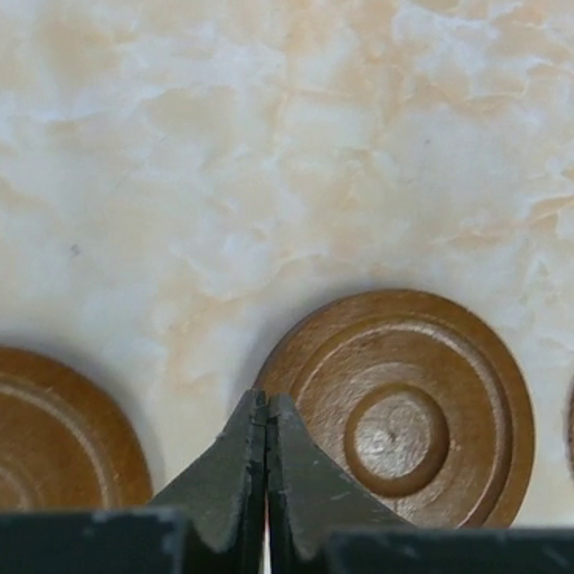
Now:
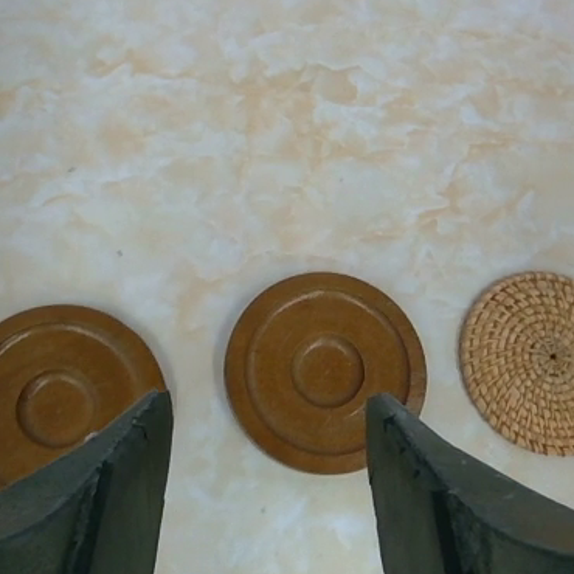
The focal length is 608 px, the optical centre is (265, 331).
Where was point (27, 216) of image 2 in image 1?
out of view
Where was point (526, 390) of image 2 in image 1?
out of view
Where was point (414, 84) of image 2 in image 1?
out of view
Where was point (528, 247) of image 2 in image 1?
out of view
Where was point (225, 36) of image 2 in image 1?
out of view
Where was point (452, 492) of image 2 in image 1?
on the gripper
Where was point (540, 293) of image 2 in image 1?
out of view
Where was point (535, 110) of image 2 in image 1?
out of view
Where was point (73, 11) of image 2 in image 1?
out of view
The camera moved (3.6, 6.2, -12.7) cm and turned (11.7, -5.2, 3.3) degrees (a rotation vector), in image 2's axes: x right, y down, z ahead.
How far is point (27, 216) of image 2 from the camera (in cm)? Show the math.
In image 1: out of view, so can't triangulate
Depth by eye ~ 34.0 cm
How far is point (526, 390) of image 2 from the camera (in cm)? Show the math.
In image 1: out of view, so can't triangulate
Depth by eye ~ 33.8 cm
